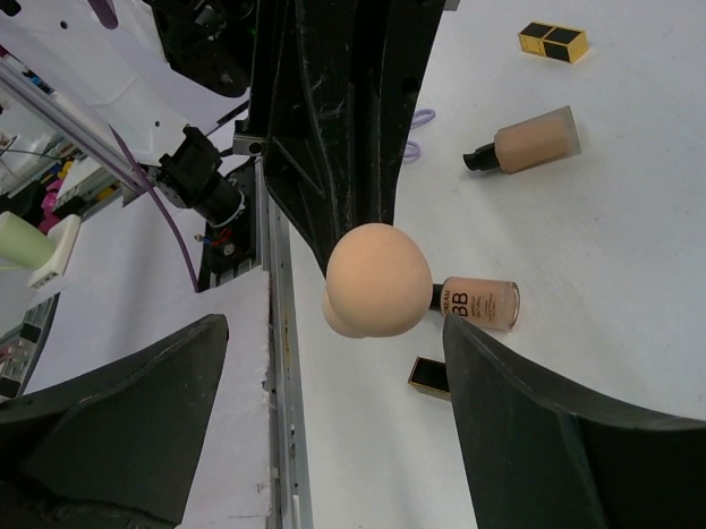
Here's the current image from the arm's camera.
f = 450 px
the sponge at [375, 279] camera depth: 13.9 cm
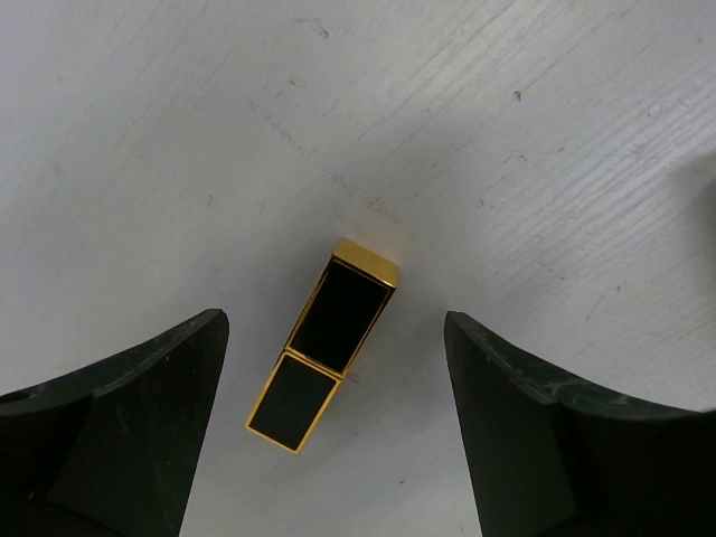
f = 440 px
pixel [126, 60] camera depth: 14.8 cm
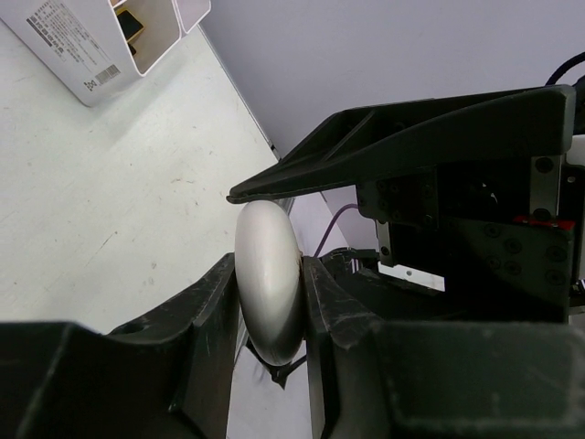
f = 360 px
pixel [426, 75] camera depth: 55.7 cm
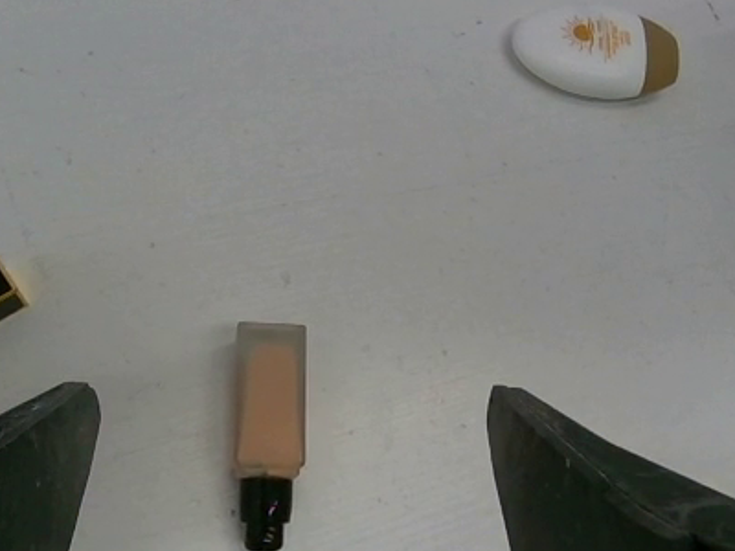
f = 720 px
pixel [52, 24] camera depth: 39.3 cm
